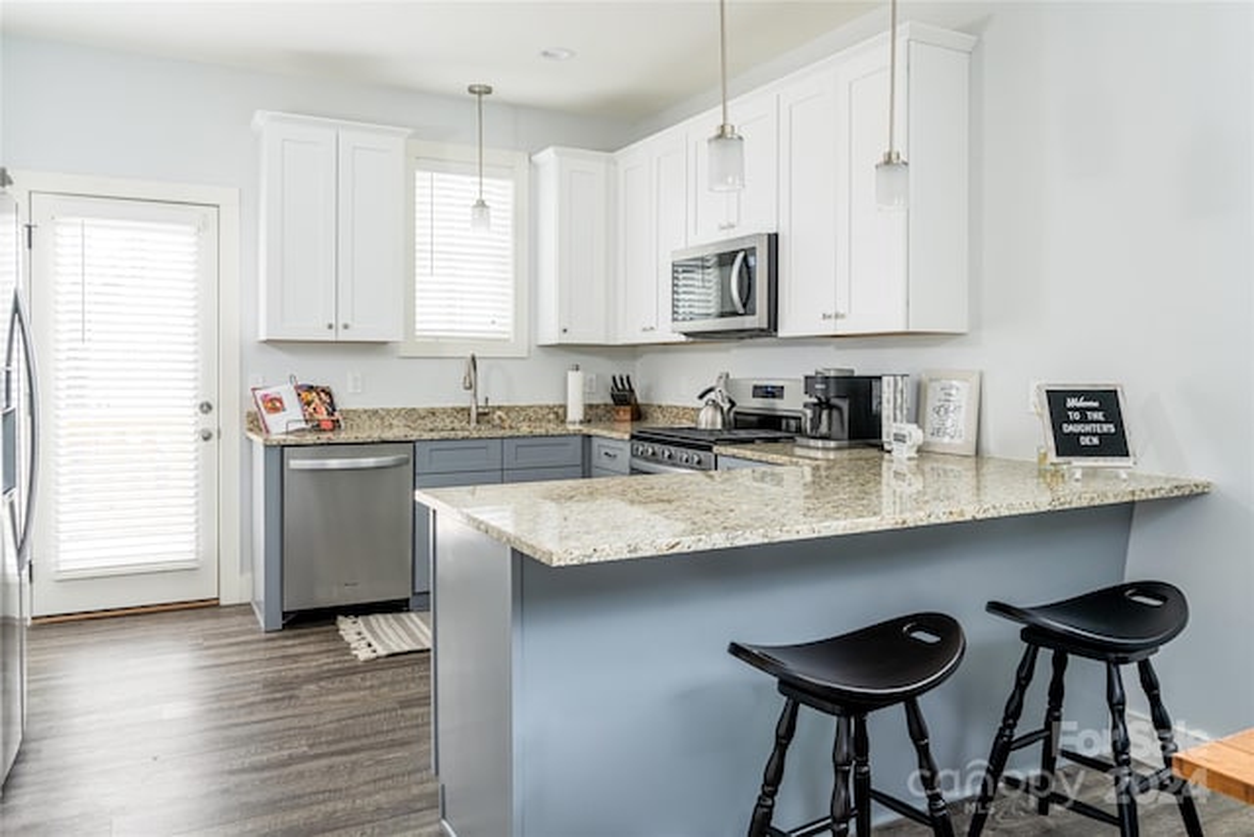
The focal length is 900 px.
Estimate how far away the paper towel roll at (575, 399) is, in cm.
523.8
